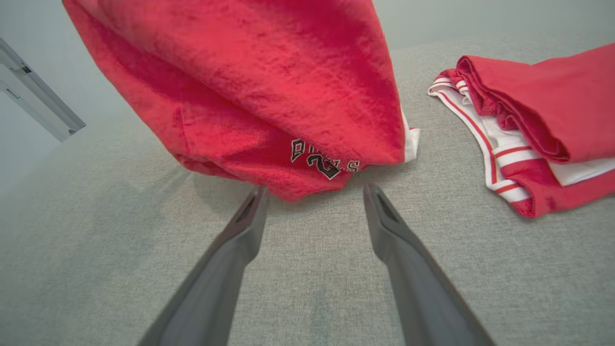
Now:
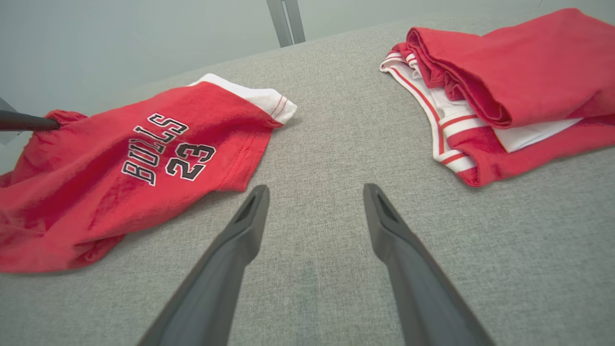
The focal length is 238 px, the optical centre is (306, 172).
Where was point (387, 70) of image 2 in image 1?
[435, 94]
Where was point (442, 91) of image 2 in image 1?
[493, 119]
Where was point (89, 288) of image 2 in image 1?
[154, 282]
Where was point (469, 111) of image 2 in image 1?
[523, 142]
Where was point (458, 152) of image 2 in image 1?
[512, 182]
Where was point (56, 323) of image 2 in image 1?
[122, 312]
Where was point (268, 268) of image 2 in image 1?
[324, 279]
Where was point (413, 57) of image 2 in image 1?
[464, 85]
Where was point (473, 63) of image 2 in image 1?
[528, 95]
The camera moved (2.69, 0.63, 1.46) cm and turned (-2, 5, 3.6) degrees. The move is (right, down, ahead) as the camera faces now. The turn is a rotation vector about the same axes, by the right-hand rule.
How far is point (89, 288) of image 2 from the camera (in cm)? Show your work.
In image 1: (154, 282)
Lens distortion: too large to triangulate
Depth by eye ≈ 17.3 cm
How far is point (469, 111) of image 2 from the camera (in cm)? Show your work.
In image 1: (523, 142)
Lens distortion: too large to triangulate
Depth by eye ≈ 17.5 cm
